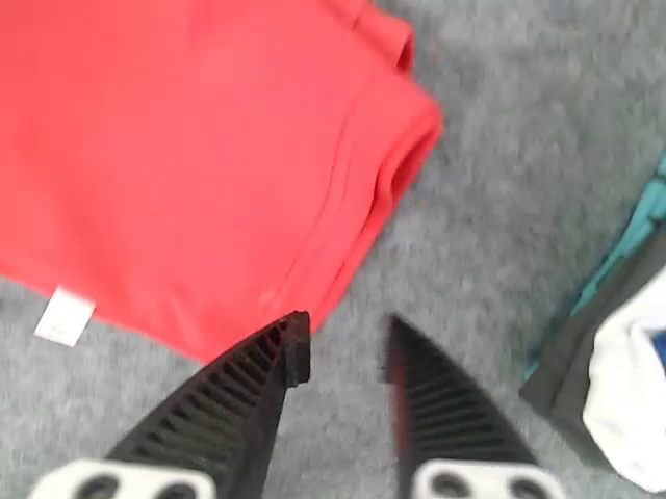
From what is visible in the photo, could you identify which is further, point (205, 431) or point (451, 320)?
point (451, 320)

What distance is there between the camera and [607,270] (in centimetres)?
21.2

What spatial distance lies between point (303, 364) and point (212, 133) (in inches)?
4.36

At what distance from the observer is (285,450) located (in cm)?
23.5

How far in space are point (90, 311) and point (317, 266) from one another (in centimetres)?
10.5

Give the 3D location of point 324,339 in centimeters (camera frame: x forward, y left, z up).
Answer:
(22.2, 0.9, -4.2)

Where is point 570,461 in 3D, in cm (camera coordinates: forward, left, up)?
(24.6, -11.9, -11.1)

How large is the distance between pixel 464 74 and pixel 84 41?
151mm

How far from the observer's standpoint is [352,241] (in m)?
0.191

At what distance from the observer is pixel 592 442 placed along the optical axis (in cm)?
19.6

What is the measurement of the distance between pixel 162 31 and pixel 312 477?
21.5 cm

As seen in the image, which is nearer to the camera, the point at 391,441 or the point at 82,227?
the point at 82,227

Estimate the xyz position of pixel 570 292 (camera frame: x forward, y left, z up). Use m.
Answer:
(0.222, -0.107, -0.020)

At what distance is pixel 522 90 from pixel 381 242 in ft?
0.287

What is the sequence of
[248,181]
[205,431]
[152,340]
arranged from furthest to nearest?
[152,340]
[248,181]
[205,431]

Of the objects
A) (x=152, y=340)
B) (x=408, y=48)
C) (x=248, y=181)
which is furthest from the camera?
(x=152, y=340)

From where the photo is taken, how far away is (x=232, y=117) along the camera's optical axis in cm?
18.8

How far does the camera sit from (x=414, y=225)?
210 millimetres

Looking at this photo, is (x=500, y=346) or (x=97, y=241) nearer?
(x=97, y=241)

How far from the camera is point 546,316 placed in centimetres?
22.5

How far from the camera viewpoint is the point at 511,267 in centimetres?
21.8

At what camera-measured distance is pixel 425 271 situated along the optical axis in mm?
216

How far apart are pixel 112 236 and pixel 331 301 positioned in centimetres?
9.8
